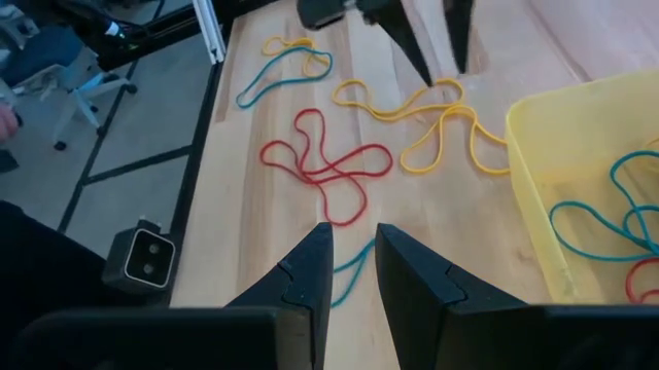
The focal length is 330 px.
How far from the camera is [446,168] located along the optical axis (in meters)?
0.269

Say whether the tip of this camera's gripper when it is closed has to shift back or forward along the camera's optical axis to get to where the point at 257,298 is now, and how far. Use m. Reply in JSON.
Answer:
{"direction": "back", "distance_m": 0.049}

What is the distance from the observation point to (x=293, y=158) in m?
0.332

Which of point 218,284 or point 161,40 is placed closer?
point 218,284

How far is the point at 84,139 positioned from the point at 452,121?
2.674 metres

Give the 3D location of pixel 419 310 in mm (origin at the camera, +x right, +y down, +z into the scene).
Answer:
(19, 27, 71)

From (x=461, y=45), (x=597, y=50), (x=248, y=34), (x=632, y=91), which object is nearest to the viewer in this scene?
(x=632, y=91)

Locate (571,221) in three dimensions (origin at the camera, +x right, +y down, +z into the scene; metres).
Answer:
(0.159, 0.025, 0.216)

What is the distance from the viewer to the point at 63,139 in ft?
7.855

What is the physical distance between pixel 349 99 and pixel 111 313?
0.332 m

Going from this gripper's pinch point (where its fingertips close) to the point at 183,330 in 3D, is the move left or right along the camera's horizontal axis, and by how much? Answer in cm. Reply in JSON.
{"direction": "left", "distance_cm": 2.5}

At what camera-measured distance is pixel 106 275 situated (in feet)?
0.870

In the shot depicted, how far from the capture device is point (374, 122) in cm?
32.1

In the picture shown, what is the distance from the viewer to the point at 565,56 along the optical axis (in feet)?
0.931

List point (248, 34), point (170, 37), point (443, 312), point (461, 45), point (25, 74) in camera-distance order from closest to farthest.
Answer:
point (443, 312)
point (461, 45)
point (248, 34)
point (170, 37)
point (25, 74)

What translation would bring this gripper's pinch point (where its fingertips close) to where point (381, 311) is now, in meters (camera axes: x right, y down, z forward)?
(0.026, 0.069, 0.120)

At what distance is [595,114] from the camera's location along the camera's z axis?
0.676ft

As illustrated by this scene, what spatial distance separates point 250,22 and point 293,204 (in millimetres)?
354

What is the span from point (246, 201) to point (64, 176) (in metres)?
2.403

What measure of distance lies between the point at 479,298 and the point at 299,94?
349 mm

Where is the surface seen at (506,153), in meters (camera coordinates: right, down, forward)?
(0.137, -0.023, 0.257)

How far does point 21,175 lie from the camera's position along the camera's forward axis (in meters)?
2.331

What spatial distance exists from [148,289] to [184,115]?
1909mm

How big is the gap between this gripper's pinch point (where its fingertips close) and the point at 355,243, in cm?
15.6

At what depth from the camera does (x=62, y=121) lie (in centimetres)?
252.6

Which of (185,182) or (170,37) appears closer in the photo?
(185,182)

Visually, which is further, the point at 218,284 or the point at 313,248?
the point at 218,284
